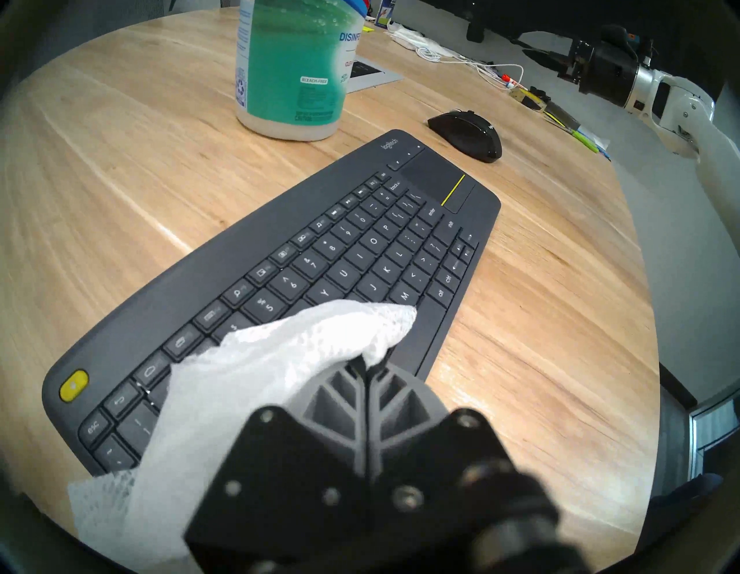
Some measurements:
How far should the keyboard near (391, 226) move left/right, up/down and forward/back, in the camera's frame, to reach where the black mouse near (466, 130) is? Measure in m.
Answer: 0.108 m right, 0.154 m up and 0.141 m forward
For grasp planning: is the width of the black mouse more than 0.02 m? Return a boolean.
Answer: True
